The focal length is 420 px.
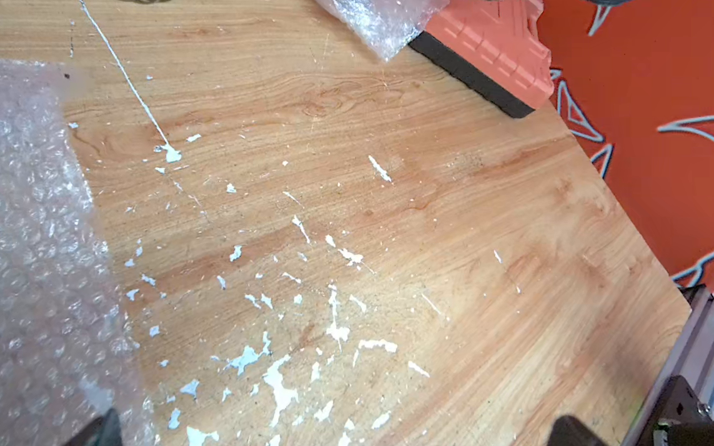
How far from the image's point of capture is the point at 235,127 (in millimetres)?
305

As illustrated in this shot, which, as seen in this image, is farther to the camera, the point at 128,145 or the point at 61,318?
the point at 128,145

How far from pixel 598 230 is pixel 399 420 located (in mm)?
376

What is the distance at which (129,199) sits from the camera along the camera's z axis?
24.4cm

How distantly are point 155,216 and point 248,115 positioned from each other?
10.7 centimetres

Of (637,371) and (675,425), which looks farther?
(637,371)

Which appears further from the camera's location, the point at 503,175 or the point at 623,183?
the point at 623,183

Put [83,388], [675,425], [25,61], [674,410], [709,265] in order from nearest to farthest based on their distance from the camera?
[83,388], [25,61], [675,425], [674,410], [709,265]

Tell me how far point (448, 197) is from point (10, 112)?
332mm

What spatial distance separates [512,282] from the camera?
1.308ft

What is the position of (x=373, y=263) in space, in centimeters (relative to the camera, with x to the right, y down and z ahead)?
(1.2, 2.8, 32.0)

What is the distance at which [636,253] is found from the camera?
0.547 meters

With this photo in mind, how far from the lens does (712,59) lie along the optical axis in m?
0.548

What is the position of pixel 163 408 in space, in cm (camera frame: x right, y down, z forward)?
(-9.8, 8.7, 21.3)

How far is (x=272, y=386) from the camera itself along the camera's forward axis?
24.6 centimetres

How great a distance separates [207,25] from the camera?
0.329 m

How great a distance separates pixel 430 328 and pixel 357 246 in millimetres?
80

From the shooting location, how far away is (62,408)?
0.189 metres

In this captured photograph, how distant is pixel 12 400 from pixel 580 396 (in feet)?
1.324

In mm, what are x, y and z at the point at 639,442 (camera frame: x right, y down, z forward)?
(250, 182, 396)

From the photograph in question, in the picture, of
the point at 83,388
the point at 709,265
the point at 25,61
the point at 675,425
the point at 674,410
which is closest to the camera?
the point at 83,388

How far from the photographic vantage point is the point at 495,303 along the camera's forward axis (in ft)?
1.224

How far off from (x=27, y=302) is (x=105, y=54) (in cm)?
16.2
